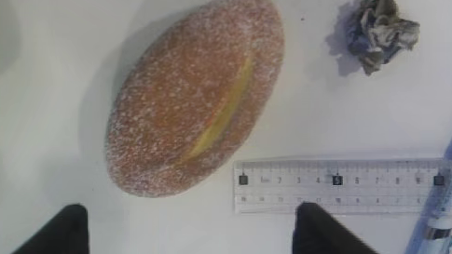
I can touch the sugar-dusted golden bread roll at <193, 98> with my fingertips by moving 2 millimeters to the right, 11 millimeters up and 81 millimeters forward.
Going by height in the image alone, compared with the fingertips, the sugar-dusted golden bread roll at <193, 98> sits higher.
